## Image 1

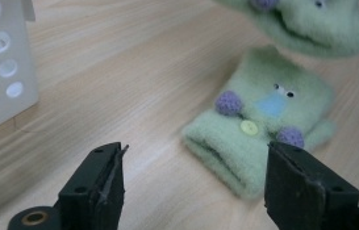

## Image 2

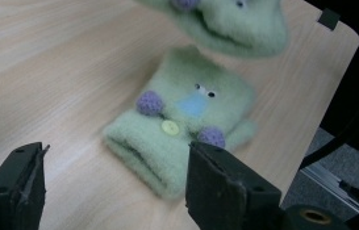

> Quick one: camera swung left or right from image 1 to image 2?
right
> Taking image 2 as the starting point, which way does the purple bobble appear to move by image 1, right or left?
right
